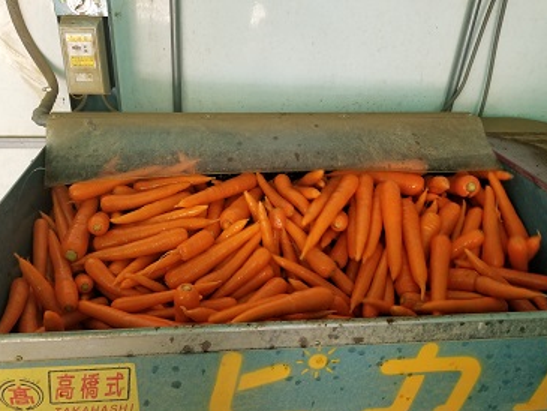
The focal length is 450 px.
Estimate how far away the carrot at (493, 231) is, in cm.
95.3
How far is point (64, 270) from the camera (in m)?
0.826
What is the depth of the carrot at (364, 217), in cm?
89.1
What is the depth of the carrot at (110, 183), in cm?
99.8
